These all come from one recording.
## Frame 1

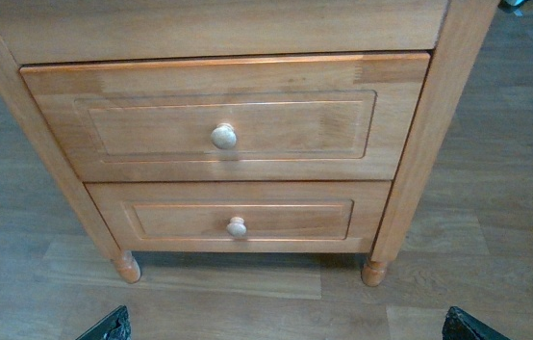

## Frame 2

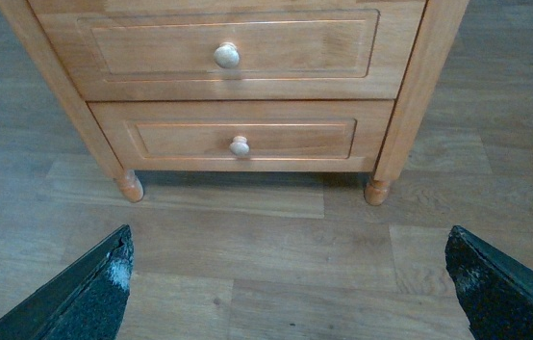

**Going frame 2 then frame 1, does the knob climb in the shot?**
no

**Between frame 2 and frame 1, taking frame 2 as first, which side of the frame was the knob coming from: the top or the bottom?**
the top

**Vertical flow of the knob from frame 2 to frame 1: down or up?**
down

